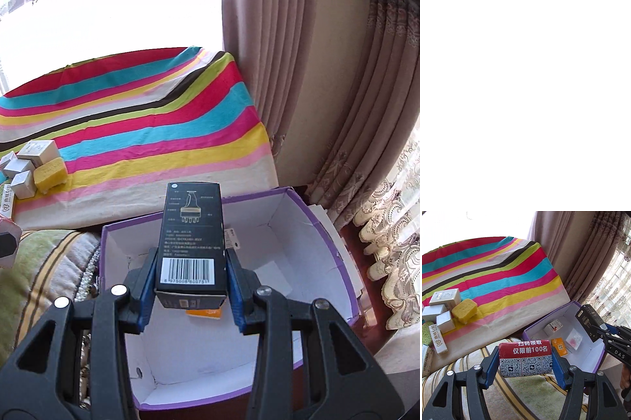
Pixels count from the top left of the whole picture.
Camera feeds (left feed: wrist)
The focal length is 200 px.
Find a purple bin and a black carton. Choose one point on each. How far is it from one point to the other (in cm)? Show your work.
Purple bin: pixel (312, 226), depth: about 26.4 cm
Black carton: pixel (193, 239), depth: about 11.1 cm
Gap across the image: about 18.4 cm
Depth gap = 26.4 - 11.1 = 15.3 cm
Distance = sqrt(gap across the image^2 + depth gap^2) = sqrt(18.4^2 + 15.3^2) = 23.9 cm
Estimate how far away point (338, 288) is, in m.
0.210
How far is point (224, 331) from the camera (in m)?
0.258
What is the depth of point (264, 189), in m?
0.304
